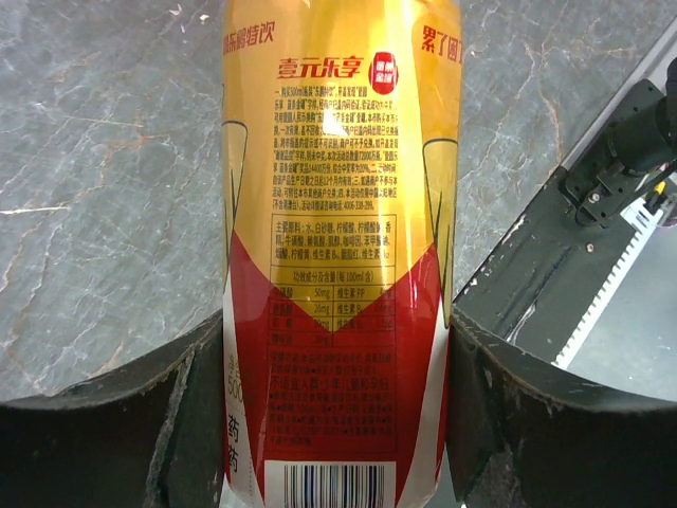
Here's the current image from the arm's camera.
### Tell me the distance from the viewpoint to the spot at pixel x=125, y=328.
About 32.0 cm.

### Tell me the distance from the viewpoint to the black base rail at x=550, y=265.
About 41.8 cm.

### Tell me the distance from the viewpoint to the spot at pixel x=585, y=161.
About 44.4 cm.

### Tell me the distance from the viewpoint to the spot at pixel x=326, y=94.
About 9.2 cm.

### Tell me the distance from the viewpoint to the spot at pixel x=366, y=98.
About 9.2 cm.

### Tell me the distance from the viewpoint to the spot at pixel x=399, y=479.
About 10.1 cm.

